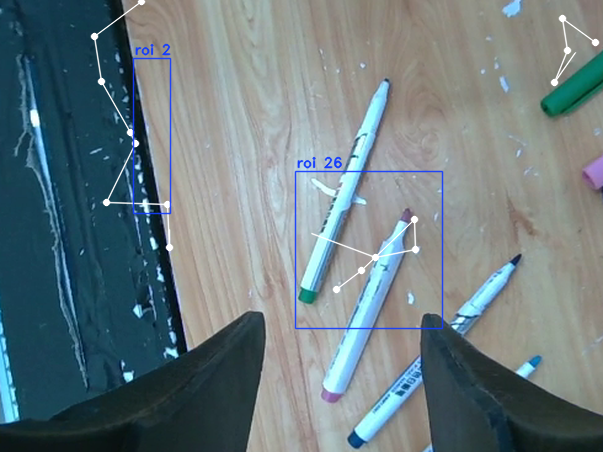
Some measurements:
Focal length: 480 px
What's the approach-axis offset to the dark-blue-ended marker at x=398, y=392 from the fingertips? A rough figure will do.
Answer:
approximately 3 centimeters
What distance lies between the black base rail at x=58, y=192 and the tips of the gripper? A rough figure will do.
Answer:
approximately 25 centimeters
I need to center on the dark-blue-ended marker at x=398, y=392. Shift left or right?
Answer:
right
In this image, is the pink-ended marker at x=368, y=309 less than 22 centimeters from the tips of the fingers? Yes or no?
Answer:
yes
